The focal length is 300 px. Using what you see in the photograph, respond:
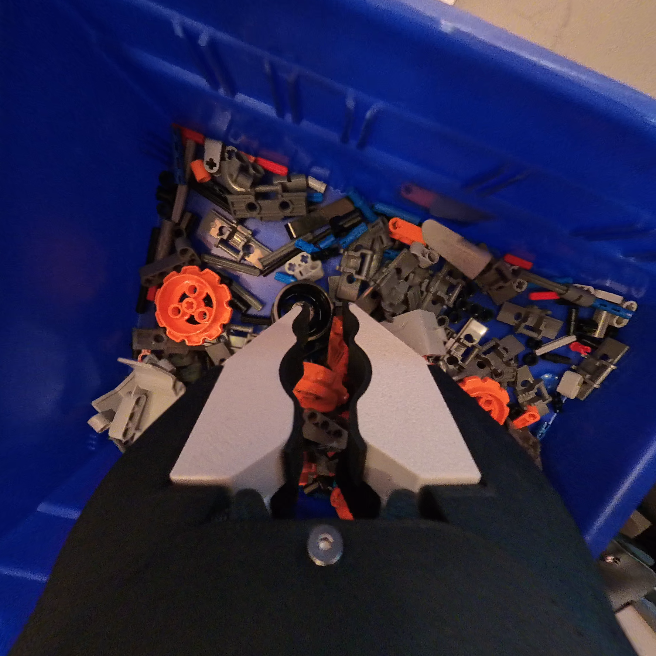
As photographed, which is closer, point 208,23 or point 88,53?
point 208,23

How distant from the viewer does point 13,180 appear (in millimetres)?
89

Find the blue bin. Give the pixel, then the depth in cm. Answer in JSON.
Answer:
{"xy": [395, 109], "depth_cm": 8.4}

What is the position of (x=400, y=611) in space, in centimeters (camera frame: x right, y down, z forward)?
(1.0, 4.0, 4.1)

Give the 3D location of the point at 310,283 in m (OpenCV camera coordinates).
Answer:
(-0.008, -0.021, 0.145)

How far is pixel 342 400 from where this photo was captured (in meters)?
0.144

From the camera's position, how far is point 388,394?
8.3 centimetres

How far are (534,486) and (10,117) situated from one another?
0.160 meters

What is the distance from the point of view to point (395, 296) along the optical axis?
0.512ft

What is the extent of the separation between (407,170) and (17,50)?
0.384ft

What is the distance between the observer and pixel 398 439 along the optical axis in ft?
0.230

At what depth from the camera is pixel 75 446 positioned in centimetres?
15.2

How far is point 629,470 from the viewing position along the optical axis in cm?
14.6

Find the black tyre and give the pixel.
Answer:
[302, 304]

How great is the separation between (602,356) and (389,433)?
0.175m

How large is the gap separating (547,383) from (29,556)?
275 mm

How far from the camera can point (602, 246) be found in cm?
11.8

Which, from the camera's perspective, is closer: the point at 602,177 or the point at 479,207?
the point at 602,177

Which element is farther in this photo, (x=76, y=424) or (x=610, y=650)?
(x=76, y=424)
